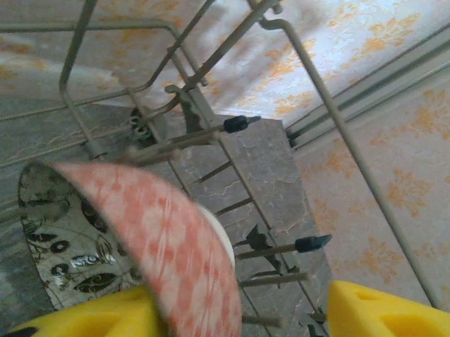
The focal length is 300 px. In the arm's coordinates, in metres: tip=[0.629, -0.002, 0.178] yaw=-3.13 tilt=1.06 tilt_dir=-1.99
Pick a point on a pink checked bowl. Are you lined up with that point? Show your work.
Pink checked bowl: pixel (173, 246)
Where the gripper would land if it went straight down: (231, 298)
Offset right in the image ≈ -0.026 m
Offset up in the image ≈ 0.012 m
Image right, in the arm's axes = (cos(yaw), sin(yaw)) = (cos(-3.13), sin(-3.13)) = (-1.000, -0.012)
Image up, in the arm's axes = (-sin(yaw), cos(yaw)) = (0.012, -1.000)
Move = offset right × image right + offset up × image up = -0.026 × (-1.000, -0.012) + 0.012 × (0.012, -1.000) = (0.026, -0.012) m
Target = tip + move = (0.629, -0.002) + (0.026, -0.012) = (0.655, -0.014) m
Length of the move = √(0.026² + (-0.012)²) = 0.029 m
Lined up (within 0.02 m)? 0.029 ≥ 0.02, so no
